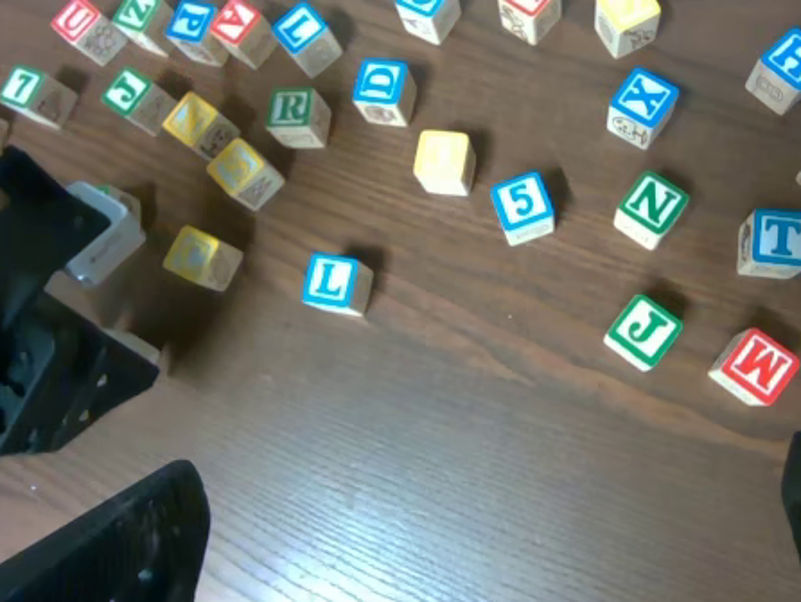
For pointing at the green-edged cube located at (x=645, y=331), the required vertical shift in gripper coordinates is down.
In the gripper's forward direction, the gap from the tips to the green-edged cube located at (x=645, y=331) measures 8.0 in.
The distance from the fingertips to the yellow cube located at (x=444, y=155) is 11.1 in.
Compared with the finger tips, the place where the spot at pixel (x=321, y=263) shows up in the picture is higher.
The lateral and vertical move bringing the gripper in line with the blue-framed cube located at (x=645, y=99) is 3.8 in to the right and 1.1 in up.
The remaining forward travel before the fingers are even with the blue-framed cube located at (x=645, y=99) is 11.2 in.
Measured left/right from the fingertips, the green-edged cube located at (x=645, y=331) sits 3.5 in to the right.
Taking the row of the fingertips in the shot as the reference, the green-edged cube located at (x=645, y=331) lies above it.
